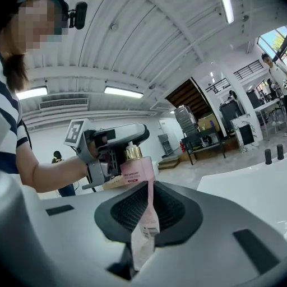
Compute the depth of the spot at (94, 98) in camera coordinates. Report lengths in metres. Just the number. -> 2.17
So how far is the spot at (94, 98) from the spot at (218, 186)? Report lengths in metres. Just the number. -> 3.06
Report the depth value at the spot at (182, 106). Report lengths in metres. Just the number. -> 2.75
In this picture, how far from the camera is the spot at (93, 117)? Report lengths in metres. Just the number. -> 2.68
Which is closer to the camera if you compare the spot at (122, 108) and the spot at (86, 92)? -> spot at (86, 92)
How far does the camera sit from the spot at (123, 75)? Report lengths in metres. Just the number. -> 1.75
